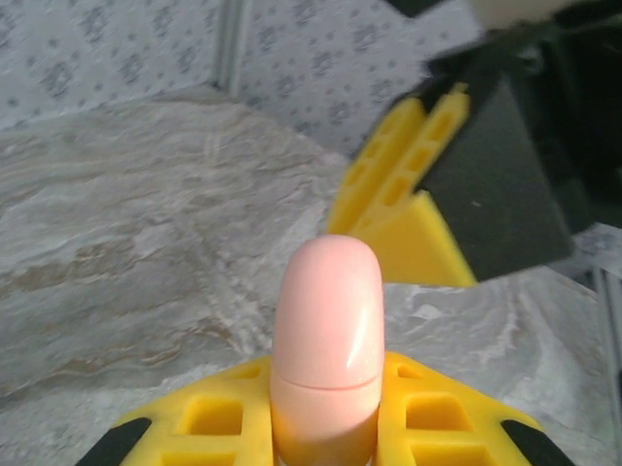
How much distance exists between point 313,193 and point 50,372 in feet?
1.167

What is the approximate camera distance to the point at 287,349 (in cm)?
6.4

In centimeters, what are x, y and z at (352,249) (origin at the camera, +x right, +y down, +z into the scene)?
(0.8, 0.3, 7.0)

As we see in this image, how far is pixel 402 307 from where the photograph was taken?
0.414 meters

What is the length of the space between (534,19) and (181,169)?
1.428 ft

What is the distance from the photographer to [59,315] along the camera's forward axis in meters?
0.299

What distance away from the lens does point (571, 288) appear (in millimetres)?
539

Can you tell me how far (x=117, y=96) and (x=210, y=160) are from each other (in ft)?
0.652

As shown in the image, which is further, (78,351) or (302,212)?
(302,212)

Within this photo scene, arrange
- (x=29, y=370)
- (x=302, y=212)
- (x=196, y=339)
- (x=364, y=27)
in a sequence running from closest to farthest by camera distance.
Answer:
(x=29, y=370)
(x=196, y=339)
(x=302, y=212)
(x=364, y=27)

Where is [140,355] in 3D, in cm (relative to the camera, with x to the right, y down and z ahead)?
(-12.9, 9.2, 29.4)

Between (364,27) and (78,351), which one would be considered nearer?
(78,351)

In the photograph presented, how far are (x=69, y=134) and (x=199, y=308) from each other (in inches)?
11.90

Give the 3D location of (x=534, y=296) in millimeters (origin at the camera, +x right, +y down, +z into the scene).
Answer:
(287, 82, 498)

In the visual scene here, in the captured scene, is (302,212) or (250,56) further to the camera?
(250,56)

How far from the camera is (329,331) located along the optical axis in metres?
0.062

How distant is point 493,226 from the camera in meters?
0.104

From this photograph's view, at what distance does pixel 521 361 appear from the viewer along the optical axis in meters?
0.404

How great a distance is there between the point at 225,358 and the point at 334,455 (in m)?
0.266

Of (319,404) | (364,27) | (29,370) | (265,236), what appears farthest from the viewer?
(364,27)

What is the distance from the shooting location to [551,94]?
0.340 ft

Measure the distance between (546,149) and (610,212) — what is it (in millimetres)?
32

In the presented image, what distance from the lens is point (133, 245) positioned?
37.2cm
